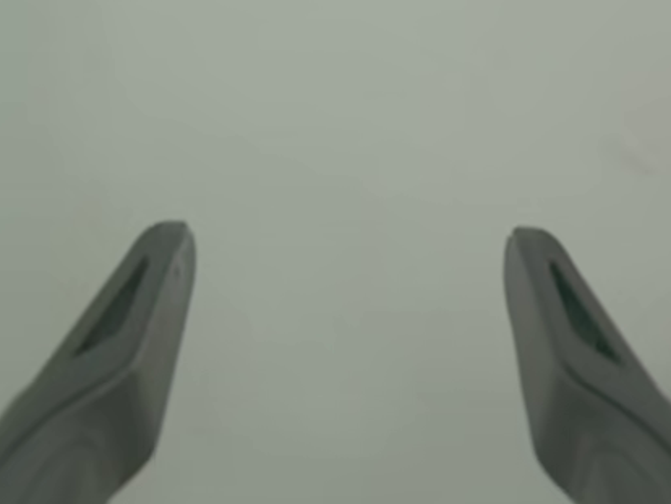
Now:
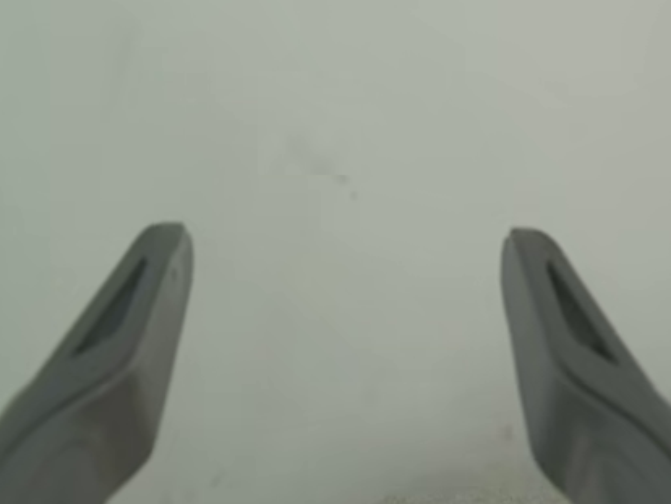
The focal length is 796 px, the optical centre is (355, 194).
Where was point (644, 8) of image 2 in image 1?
out of view
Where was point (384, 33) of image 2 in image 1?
out of view
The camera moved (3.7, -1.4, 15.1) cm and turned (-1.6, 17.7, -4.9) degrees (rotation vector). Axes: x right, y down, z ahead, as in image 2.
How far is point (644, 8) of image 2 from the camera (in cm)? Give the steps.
Match in image 1: out of view, so can't triangulate
Depth ≈ 40.7 cm
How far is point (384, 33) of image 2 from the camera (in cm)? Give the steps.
Match in image 1: out of view, so can't triangulate
Depth ≈ 39.9 cm
